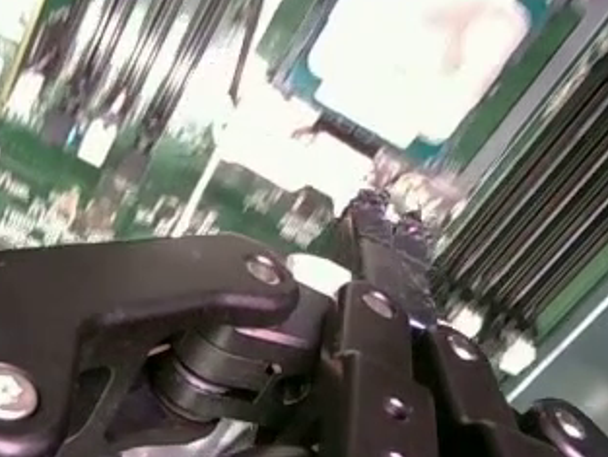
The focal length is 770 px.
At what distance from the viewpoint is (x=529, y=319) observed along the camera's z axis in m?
0.234

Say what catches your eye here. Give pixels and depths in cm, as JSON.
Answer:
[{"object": "cpu", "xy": [441, 10], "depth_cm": 19.0}]

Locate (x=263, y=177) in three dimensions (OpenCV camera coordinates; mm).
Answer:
(-12, -14, 222)

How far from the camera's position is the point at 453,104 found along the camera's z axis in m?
0.201

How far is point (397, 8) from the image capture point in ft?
0.622

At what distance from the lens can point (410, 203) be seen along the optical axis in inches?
8.58

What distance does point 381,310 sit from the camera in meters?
0.122

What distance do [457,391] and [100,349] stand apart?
5.1cm

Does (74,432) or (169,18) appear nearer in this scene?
(74,432)

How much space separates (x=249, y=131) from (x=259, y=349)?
0.111 meters

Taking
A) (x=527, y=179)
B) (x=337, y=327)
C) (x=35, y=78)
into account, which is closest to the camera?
(x=337, y=327)

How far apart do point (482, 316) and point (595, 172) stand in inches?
2.02

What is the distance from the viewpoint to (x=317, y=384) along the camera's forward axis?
0.340 ft

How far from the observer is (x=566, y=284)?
23.3cm

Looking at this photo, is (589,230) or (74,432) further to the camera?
(589,230)

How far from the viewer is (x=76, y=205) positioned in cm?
22.8

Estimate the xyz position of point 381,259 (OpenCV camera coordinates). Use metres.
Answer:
(0.015, 0.006, 0.146)
